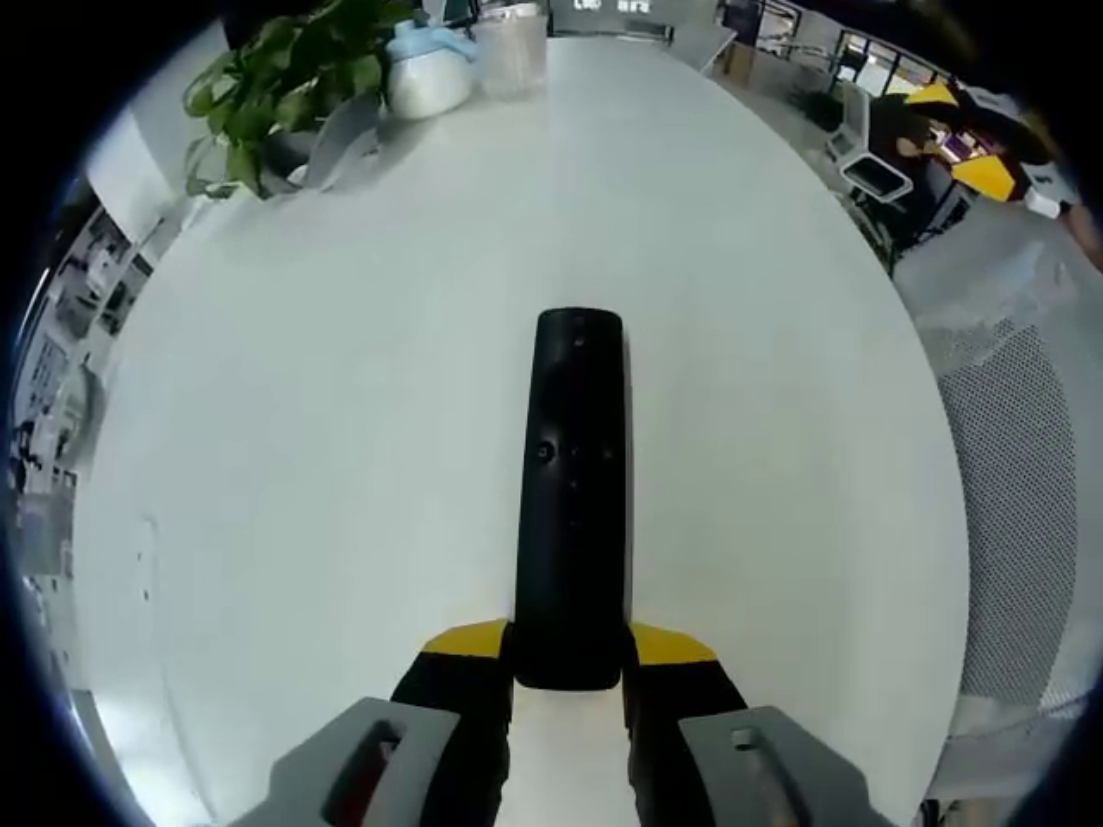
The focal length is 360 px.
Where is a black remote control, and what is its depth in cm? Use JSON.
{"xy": [569, 607], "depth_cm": 10.9}
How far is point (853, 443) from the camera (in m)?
0.15
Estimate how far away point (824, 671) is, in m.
0.11
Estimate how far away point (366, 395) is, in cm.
15.8
